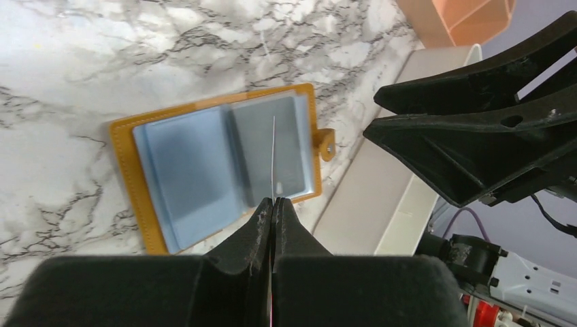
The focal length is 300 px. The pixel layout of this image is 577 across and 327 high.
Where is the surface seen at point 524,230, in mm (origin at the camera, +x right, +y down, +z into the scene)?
(542, 149, 678)

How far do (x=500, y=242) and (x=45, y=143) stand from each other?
88.2cm

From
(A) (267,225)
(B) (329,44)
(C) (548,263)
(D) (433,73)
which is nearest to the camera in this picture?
(A) (267,225)

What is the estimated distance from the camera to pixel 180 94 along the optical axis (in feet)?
0.650

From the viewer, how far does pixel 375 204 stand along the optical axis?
30.9 cm

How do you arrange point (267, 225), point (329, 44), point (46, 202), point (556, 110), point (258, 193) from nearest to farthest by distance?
point (267, 225)
point (556, 110)
point (46, 202)
point (258, 193)
point (329, 44)

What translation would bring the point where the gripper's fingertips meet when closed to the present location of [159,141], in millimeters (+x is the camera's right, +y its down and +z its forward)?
(-76, -35, 37)

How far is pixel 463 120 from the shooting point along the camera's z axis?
6.47 inches

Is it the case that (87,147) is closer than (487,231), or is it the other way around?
(87,147)

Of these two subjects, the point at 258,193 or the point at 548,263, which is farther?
the point at 548,263

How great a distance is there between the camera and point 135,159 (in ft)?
0.587

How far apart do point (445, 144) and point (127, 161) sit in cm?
19.3

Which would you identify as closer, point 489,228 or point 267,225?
point 267,225

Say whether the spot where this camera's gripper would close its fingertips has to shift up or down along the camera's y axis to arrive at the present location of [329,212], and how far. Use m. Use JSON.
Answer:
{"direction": "down", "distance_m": 0.033}

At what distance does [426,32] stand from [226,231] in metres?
0.376

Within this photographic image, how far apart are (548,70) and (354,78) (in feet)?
0.592

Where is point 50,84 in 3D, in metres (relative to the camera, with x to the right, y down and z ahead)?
(-0.123, -0.042, 0.149)

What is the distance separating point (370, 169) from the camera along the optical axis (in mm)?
339

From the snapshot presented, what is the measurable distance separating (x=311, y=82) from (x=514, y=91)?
16.1 centimetres

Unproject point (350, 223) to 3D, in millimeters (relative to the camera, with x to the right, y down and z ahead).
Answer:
(63, 60, 313)

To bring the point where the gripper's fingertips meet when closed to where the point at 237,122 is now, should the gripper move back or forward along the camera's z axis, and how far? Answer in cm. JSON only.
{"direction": "forward", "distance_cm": 7.2}

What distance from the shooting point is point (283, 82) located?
0.260m

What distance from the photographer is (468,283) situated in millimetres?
445

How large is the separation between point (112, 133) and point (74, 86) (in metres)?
0.030

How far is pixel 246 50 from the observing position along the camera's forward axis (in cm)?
22.7

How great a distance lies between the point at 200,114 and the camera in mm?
204

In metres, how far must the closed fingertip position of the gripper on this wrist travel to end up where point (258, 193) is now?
0.100
